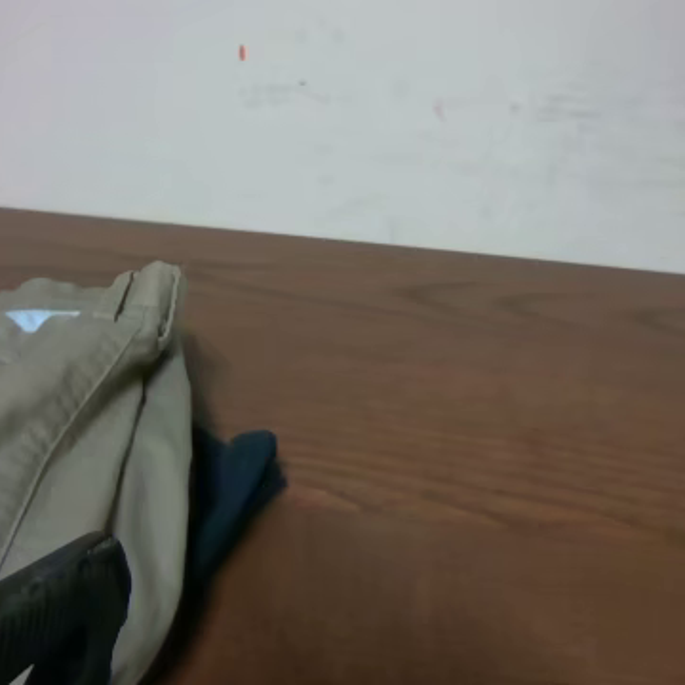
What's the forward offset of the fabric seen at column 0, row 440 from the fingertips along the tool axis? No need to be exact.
Roughly 11 cm.

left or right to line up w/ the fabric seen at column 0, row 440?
Left, judging by the image.

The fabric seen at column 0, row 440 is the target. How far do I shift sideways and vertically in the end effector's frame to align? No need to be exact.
Go 15 cm to the left and 5 cm down.

